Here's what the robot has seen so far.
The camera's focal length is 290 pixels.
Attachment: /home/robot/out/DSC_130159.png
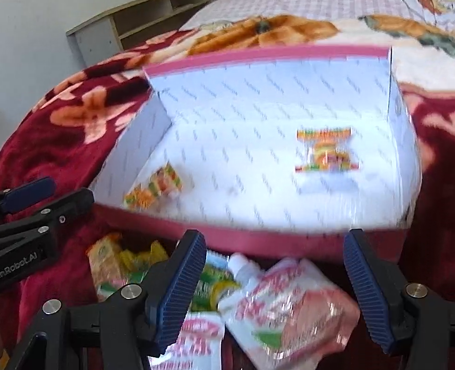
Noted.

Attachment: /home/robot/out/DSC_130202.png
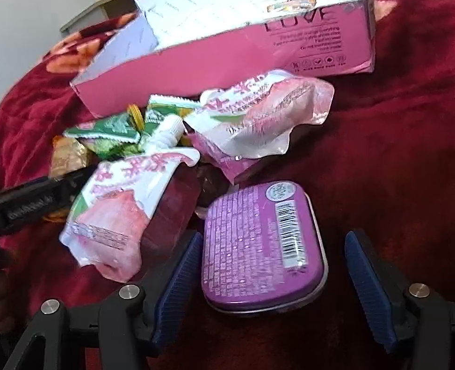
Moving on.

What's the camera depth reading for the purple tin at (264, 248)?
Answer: 4.0 inches
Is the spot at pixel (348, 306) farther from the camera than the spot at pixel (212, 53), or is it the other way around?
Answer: the spot at pixel (212, 53)
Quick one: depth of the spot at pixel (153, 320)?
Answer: 2.9 inches
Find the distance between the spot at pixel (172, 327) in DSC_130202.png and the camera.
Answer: 3.2 inches
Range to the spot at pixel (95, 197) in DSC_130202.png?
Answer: 5.5 inches
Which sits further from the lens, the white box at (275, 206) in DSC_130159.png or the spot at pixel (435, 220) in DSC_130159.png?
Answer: the white box at (275, 206) in DSC_130159.png
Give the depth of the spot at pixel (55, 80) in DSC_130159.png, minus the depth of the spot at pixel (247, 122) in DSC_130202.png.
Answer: 48.0 inches
